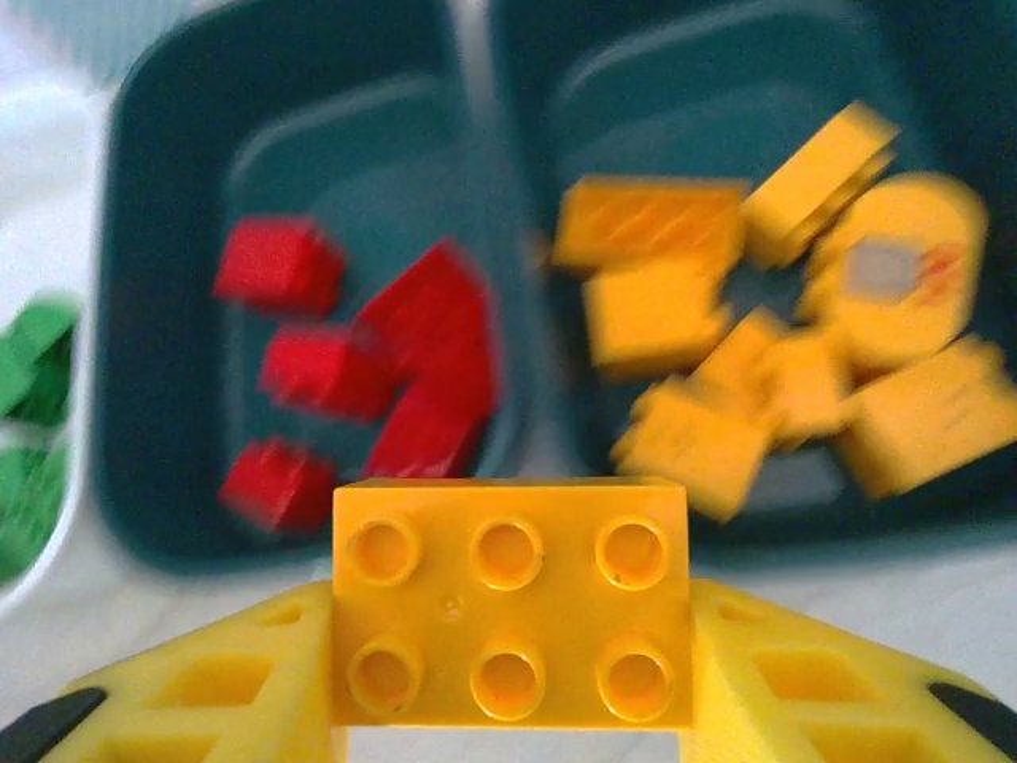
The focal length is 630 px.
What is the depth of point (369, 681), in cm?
6.8
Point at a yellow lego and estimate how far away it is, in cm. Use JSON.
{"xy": [846, 154], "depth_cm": 21.1}
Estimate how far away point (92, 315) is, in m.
0.244
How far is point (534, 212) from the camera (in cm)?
21.9
